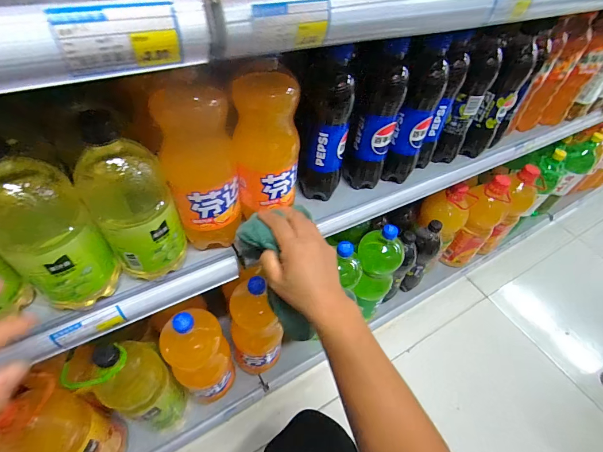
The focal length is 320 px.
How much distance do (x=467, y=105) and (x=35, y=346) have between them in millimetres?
681

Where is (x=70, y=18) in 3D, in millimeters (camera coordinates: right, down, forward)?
(-131, -118, 182)

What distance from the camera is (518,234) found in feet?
3.700

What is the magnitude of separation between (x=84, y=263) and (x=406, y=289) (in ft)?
2.563

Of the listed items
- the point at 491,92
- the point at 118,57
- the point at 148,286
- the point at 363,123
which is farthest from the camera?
the point at 491,92

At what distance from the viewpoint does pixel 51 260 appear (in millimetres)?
303

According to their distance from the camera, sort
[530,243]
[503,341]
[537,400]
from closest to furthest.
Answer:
[537,400]
[503,341]
[530,243]

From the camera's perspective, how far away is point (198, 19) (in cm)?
21.3

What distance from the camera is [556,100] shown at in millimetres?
690

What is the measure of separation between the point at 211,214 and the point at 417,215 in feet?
2.033

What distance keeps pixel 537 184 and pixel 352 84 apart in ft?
2.534

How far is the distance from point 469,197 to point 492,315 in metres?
0.506

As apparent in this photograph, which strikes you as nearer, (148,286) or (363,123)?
(148,286)

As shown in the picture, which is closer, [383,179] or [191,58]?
[191,58]

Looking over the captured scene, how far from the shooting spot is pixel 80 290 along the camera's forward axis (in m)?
0.341

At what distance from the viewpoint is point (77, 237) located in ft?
1.020

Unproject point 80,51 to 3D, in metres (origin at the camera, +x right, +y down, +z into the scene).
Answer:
(-0.131, -0.104, 0.190)

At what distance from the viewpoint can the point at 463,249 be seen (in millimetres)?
912

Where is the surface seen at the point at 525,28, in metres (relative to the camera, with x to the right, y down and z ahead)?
(0.338, -0.298, 0.483)

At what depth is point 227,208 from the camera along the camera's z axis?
386mm

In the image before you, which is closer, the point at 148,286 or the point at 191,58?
the point at 191,58

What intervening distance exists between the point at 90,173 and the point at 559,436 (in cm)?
115.4

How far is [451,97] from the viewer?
504 mm
